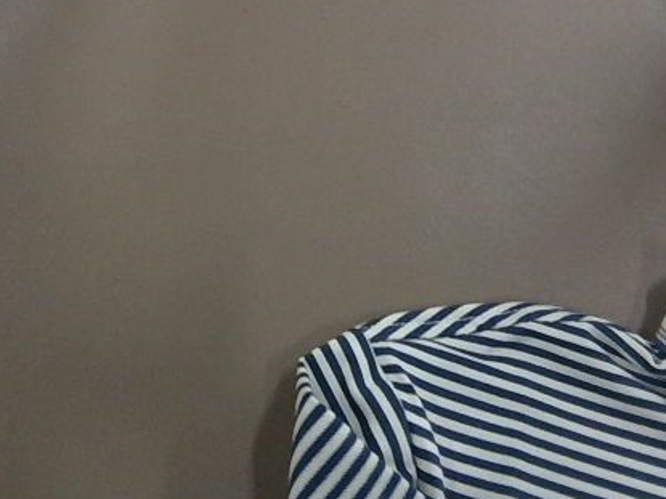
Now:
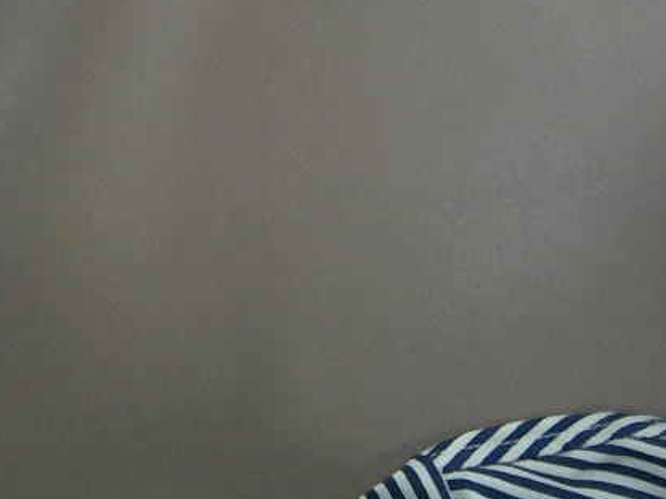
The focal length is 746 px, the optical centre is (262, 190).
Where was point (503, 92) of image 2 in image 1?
[455, 29]
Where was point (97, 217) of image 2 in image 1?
[87, 122]
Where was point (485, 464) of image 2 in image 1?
[408, 338]
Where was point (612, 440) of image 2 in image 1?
[518, 323]
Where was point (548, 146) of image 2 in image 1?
[491, 79]
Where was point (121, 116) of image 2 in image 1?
[111, 37]
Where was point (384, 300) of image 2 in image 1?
[334, 202]
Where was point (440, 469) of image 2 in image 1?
[368, 339]
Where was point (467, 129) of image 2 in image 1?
[420, 60]
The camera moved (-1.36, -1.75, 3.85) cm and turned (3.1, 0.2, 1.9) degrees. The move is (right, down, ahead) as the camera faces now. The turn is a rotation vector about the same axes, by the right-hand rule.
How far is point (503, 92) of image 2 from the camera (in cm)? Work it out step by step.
Match in image 1: (455, 29)
Lens distortion: small
Corrected for the turn = (455, 29) rotated by (-3.1, -0.2, -1.9) degrees = (446, 65)
Disparity in x = 446 - 503 = -57 px
Pixels from centre = 446 - 262 = 184 px
Depth = (focal length * move right - pixels from centre * move ahead) / disparity = (746 * (-1.36) - 184 * 3.85) / (-57) = (-1014.56 - 708.4) / (-57) = -1722.96 / (-57) = 30.2 cm
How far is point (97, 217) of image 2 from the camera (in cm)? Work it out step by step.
Match in image 1: (87, 122)
Lens distortion: small
Corrected for the turn = (87, 122) rotated by (-3.1, -0.2, -1.9) degrees = (83, 168)
Disparity in y = 168 - 217 = -49 px
Pixels from centre = 168 - 190 = -22 px
Depth = (focal length * move down - pixels from centre * move ahead) / disparity = (746 * (-1.75) - (-22) * 3.85) / (-49) = (-1305.5 - (-84.7)) / (-49) = -1220.8 / (-49) = 24.9 cm
